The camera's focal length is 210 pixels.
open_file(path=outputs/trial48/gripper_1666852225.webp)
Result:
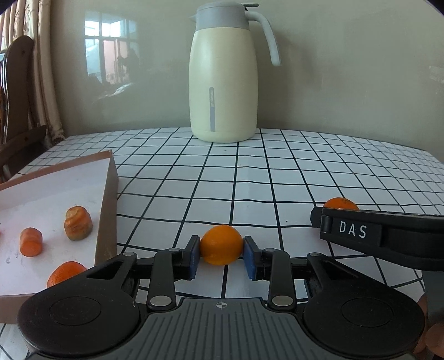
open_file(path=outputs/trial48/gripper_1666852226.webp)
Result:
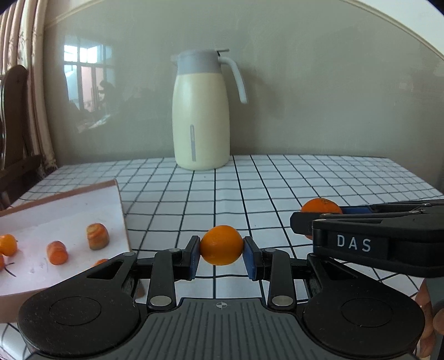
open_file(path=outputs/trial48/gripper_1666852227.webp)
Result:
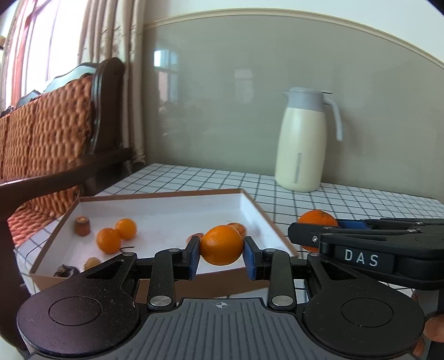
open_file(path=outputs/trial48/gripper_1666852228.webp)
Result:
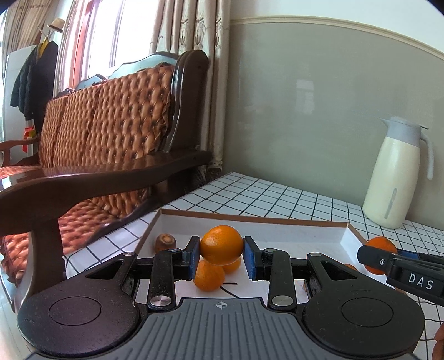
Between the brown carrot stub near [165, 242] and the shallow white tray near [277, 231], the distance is 0.175 meters.
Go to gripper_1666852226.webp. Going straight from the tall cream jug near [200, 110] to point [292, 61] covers 0.313 meters.
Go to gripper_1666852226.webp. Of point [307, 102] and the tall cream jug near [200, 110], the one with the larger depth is point [307, 102].
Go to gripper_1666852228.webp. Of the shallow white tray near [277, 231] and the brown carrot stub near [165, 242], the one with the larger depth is the shallow white tray.
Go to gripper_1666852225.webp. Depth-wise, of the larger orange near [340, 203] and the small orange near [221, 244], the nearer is the small orange.
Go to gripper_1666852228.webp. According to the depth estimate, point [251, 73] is 0.588 meters from the camera.
